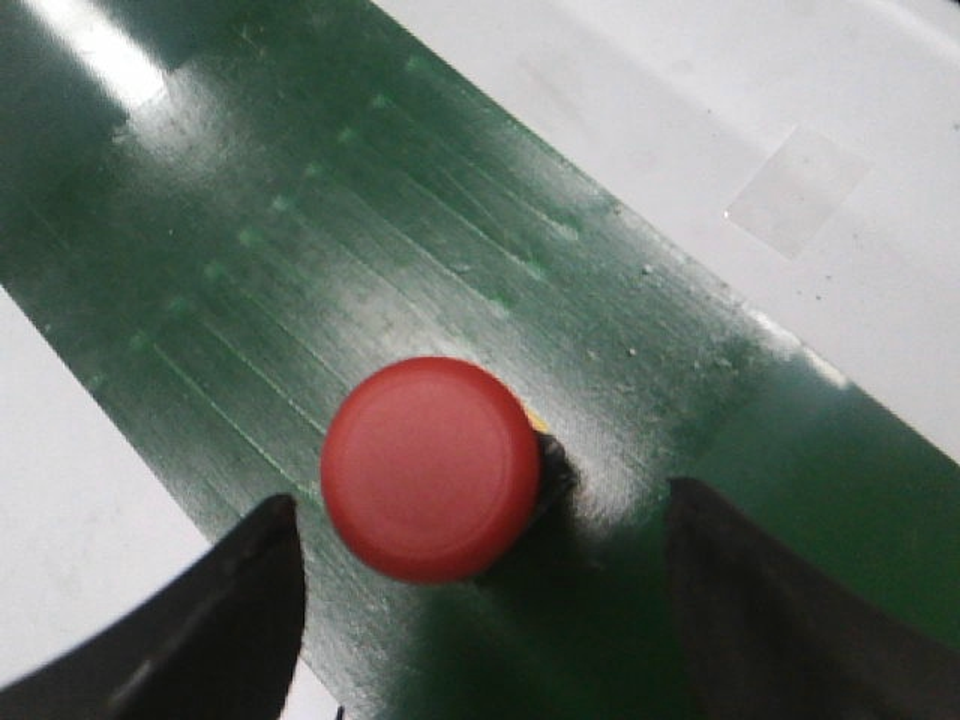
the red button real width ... 0.04 m.
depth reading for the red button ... 0.13 m.
